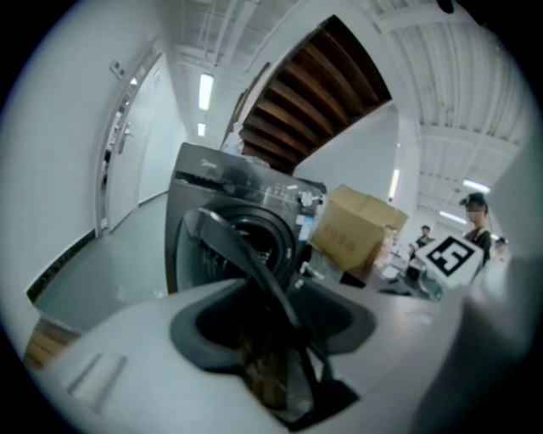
Question: How far is point x=206, y=205 from where the picture was taken? [m] Roughly is fine.
Answer: Roughly 0.37 m from the viewpoint.

Question: Need depth of point x=205, y=186 from the camera. [m] Roughly is fine.
Answer: It's roughly 0.36 m from the lens.

Question: Need depth of point x=304, y=158 from the camera. [m] Roughly is fine.
Answer: Point x=304, y=158 sits about 2.18 m away.

Question: Say the depth of point x=217, y=151. [m] Roughly is fine.
Answer: I'd say 0.35 m.

Question: Compute the depth of point x=307, y=221 in camera coordinates. [m] Roughly is fine.
Answer: 0.56 m.

Question: Along the viewing direction, how far away is point x=284, y=224? [m] Roughly is fine.
Answer: Roughly 0.51 m.

Question: Find the depth of point x=216, y=199. [m] Roughly is fine.
Answer: It's 0.38 m away.

